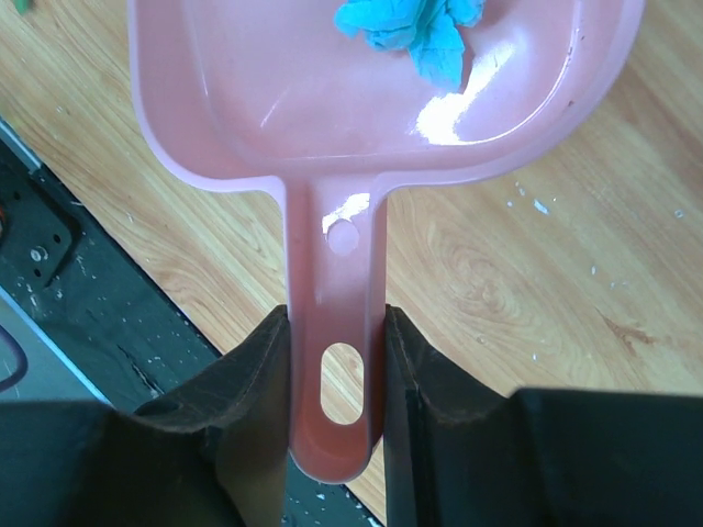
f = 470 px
Taking the top-left corner as the origin, which would have the minimum y pixel coordinate, the pink dustpan located at [297, 115] or the dustpan handle located at [332, 213]?
a: the pink dustpan b: the dustpan handle
a
Suppose the photo is turned upside down. Does the dustpan handle located at [332, 213] end up nearer the bottom than the pink dustpan located at [297, 115]?
a: no b: yes
a
